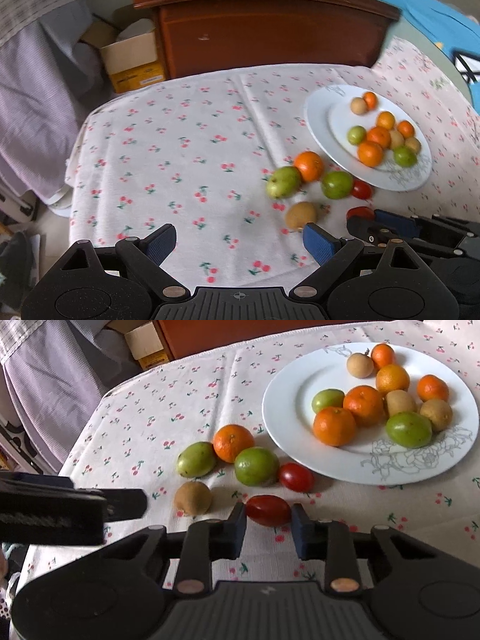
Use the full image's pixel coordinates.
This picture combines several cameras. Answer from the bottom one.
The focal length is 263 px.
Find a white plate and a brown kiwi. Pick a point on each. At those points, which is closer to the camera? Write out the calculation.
White plate: at (291, 408), depth ≈ 23.6 cm
Brown kiwi: at (193, 498), depth ≈ 17.6 cm
Comparison: 17.6 < 23.6
Answer: brown kiwi
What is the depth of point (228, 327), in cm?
36.5
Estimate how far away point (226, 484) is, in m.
0.203
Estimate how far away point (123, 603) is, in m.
0.045
